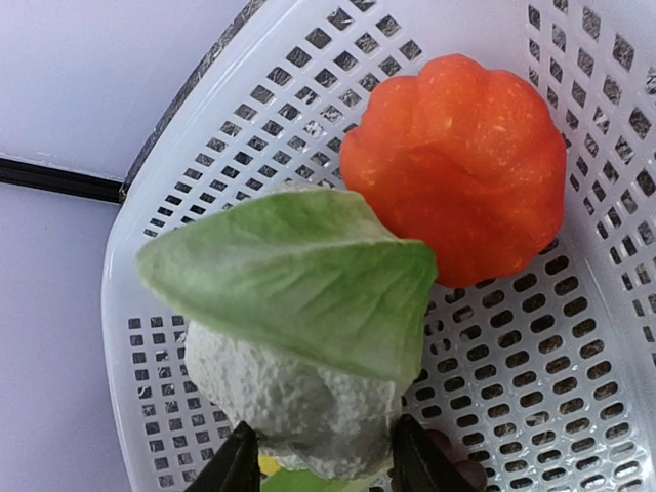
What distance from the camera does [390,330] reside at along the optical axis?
8.8cm

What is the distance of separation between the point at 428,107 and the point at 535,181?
0.039 meters

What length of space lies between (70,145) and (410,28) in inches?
22.44

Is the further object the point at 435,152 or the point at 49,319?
the point at 49,319

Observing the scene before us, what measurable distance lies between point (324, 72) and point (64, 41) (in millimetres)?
422

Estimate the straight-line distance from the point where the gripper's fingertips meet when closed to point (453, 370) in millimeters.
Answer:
81

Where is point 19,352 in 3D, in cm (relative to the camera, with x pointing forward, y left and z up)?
(34.6, 41.2, -14.4)

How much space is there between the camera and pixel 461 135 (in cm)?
9.2

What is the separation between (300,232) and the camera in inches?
3.62

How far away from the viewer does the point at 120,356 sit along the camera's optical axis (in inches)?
6.95

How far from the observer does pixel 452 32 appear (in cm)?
10.2

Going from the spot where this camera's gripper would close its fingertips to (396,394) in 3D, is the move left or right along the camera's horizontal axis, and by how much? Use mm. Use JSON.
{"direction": "right", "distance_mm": 18}

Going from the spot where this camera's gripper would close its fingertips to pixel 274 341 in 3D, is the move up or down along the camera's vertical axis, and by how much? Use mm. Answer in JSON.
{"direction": "up", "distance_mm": 33}

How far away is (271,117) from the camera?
0.138 m

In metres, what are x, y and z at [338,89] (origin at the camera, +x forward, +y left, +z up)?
(0.132, -0.008, 0.063)

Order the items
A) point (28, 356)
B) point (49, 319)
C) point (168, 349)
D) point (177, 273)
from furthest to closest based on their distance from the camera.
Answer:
point (49, 319), point (28, 356), point (168, 349), point (177, 273)

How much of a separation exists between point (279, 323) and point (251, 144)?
0.323 feet

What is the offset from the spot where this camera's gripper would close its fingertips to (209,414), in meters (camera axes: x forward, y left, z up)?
(0.096, 0.068, -0.046)

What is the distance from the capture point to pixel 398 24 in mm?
106

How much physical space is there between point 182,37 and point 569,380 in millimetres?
503

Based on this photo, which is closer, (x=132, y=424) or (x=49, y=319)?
(x=132, y=424)

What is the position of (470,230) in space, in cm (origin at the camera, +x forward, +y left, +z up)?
(10.5, -4.8, 0.5)

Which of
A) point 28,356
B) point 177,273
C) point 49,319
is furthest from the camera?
point 49,319

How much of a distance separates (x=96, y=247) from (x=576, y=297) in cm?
61.0

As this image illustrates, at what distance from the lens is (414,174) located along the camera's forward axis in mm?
105

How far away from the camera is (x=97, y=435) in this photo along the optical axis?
0.357 meters
